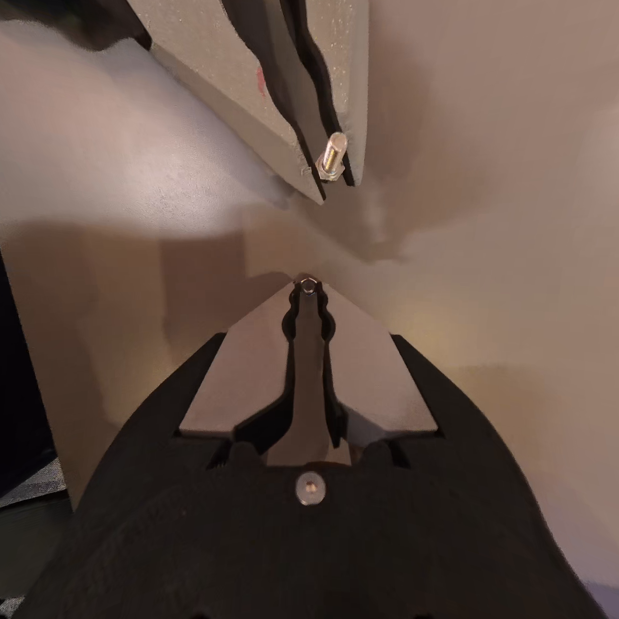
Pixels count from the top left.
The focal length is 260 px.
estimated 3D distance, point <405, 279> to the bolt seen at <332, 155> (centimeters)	9.4
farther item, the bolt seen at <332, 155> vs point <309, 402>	point <309, 402>
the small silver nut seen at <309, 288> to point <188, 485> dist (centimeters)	12.0
